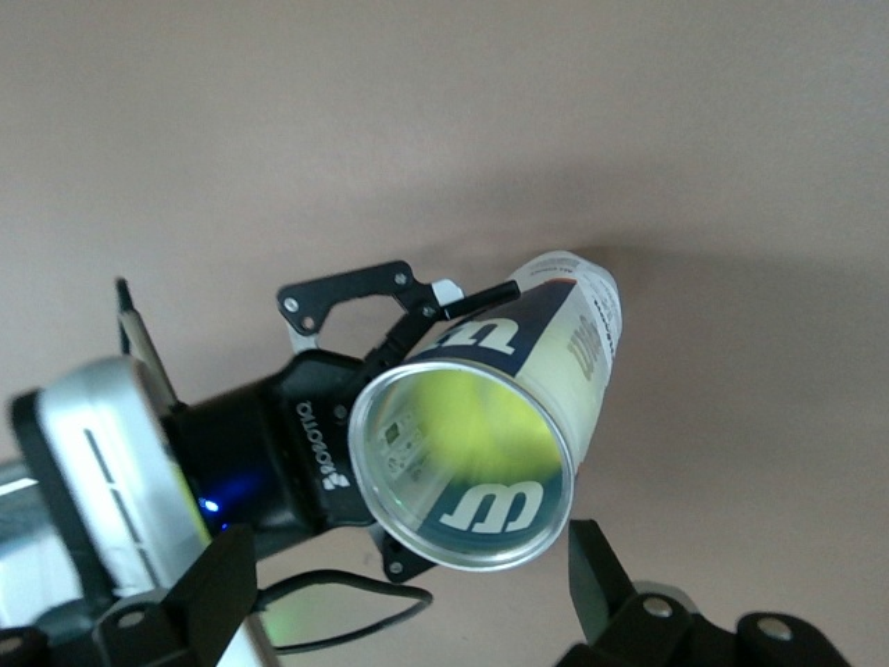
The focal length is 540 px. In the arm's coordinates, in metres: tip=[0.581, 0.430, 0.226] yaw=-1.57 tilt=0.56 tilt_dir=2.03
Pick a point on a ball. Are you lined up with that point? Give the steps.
Ball: at (472, 418)
Where the gripper would land: (519, 410)
Gap right in the picture ≈ -0.021 m
Gap up in the picture ≈ -0.007 m
Picture right, in the arm's axes = (cos(yaw), sin(yaw)) = (cos(-1.57), sin(-1.57)) = (0.001, -1.000)
Picture up, in the arm's axes = (-sin(yaw), cos(yaw)) = (1.000, 0.001)
Move = gap right × picture right + gap up × picture up = -0.021 × (0.001, -1.000) + (-0.007) × (1.000, 0.001) = (-0.007, 0.021) m
Target = tip + move = (0.581, 0.430) + (-0.007, 0.021) = (0.574, 0.451) m
Distance to move = √((-0.007)² + 0.021²) = 0.022 m
Lined up (within 0.02 m)? 0.022 ≥ 0.02, so no
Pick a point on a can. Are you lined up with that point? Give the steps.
Can: at (550, 361)
Where the gripper would land: (519, 410)
Gap right in the picture ≈ 0.018 m
Gap up in the picture ≈ 0.034 m
Picture right, in the arm's axes = (cos(yaw), sin(yaw)) = (cos(-1.57), sin(-1.57)) = (0.001, -1.000)
Picture up, in the arm's axes = (-sin(yaw), cos(yaw)) = (1.000, 0.001)
Move = gap right × picture right + gap up × picture up = 0.018 × (0.001, -1.000) + 0.034 × (1.000, 0.001) = (0.034, -0.018) m
Target = tip + move = (0.581, 0.430) + (0.034, -0.018) = (0.615, 0.412) m
Distance to move = √(0.034² + (-0.018)²) = 0.038 m
Lined up (within 0.02 m)? 0.038 ≥ 0.02, so no
